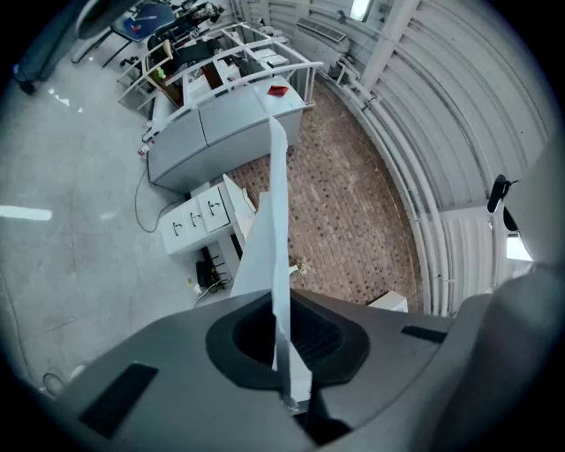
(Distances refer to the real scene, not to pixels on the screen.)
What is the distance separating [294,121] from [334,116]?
3.449 ft

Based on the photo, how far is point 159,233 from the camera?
37.87 inches

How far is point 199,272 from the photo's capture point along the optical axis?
1265 millimetres

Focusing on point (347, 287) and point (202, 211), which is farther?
point (347, 287)

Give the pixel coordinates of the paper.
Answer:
[281,312]

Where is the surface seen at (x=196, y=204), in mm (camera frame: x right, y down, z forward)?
(-687, -171, 972)

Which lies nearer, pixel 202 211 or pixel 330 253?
pixel 202 211

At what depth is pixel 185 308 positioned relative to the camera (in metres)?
0.905

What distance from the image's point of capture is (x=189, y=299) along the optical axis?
0.993m

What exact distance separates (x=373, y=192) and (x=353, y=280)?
46.68 inches

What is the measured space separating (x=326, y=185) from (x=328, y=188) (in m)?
0.046

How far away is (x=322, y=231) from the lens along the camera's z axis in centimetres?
153.4

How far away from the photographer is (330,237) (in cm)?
153.1

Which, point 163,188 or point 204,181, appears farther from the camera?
point 204,181

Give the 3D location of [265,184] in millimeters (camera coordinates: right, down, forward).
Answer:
(-194, -499, 1565)

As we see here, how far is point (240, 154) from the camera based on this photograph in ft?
4.304

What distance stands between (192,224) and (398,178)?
8.140 feet

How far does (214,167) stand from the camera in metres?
1.314
